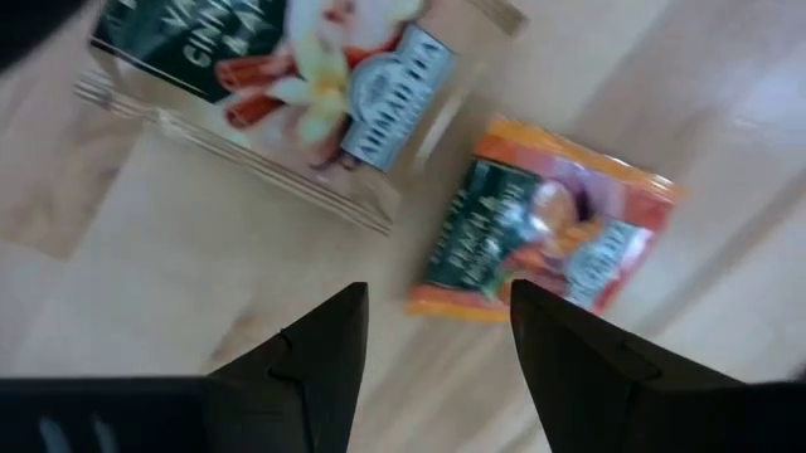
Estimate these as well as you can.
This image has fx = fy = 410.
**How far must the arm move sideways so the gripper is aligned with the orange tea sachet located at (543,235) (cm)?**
Right by 3.2 centimetres

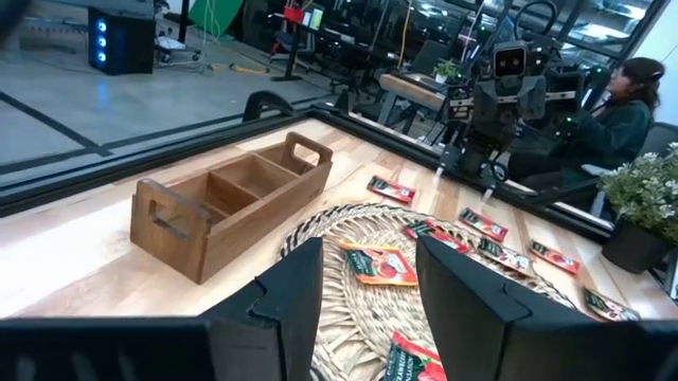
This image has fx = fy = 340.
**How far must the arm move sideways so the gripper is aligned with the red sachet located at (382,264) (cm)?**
Right by 3.4 centimetres

